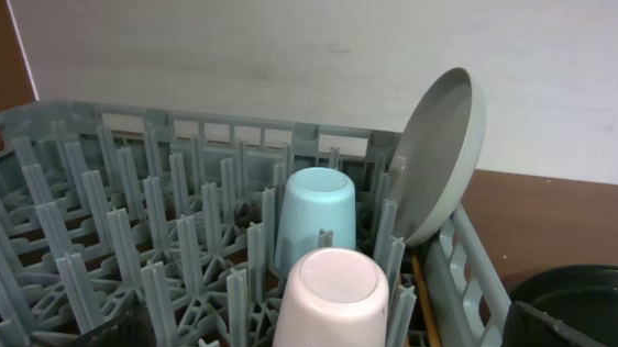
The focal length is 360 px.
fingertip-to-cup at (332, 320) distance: 0.092 metres.
